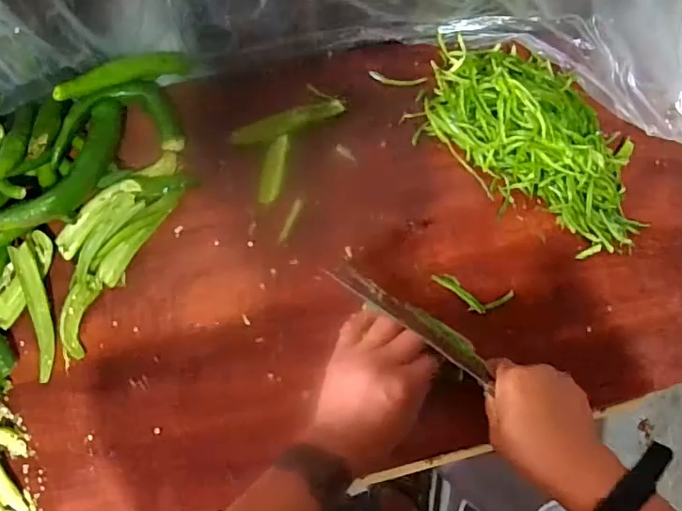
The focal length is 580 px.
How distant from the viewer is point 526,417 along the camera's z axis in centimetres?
36.9

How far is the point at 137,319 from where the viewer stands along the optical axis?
47.5 cm

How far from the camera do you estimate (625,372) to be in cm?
50.7

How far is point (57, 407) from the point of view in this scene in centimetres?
44.9

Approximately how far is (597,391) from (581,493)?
19.3 centimetres

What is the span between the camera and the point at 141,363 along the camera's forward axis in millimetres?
466

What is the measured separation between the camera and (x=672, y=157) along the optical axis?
0.564 m

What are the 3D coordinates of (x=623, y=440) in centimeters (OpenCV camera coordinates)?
(69.0, 41.2, 122.9)

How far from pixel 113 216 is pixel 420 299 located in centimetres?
27.2

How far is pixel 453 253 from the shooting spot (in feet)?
1.690

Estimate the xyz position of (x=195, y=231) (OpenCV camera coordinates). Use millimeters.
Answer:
(-125, -24, 497)

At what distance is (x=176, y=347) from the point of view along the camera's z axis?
47.1 centimetres

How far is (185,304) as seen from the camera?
48.1 centimetres

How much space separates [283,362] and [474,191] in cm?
23.4

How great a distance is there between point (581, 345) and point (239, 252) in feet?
1.057

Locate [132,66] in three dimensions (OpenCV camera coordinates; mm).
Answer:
(-185, -183, 491)
